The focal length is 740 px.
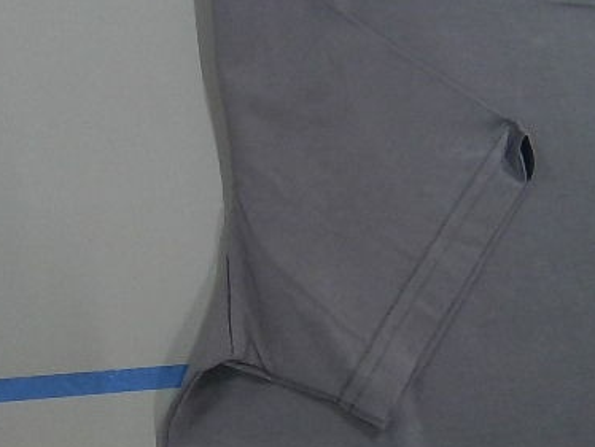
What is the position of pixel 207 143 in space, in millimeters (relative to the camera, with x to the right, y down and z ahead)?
(-45, -39, 365)

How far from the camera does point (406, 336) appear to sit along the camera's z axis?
34.3cm

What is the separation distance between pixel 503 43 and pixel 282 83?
124 millimetres

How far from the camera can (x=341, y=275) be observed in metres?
0.348

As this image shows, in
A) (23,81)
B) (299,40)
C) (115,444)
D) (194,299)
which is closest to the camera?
(115,444)

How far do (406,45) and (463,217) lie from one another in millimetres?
99

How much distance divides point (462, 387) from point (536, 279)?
0.217 feet

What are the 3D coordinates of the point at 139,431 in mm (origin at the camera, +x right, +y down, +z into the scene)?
(-68, 90, 314)

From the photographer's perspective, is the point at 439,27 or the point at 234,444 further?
the point at 439,27

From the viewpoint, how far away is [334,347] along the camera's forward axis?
1.102ft

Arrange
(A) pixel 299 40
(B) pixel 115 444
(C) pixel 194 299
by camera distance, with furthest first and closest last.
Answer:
(A) pixel 299 40
(C) pixel 194 299
(B) pixel 115 444

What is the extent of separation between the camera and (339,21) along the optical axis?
397 millimetres

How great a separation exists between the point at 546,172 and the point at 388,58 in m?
0.099

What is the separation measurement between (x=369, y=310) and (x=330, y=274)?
25mm

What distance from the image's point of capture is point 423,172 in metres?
0.373

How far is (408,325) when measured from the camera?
0.345 metres

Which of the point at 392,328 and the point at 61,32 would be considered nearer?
the point at 392,328

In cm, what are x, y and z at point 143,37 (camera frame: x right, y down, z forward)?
(-7.9, -9.6, 37.8)

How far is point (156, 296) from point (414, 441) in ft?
0.431

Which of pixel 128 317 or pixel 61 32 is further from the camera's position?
pixel 61 32

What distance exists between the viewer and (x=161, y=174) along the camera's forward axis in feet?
1.163

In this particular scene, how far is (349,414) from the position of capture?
328 millimetres

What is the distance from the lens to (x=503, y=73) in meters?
0.402
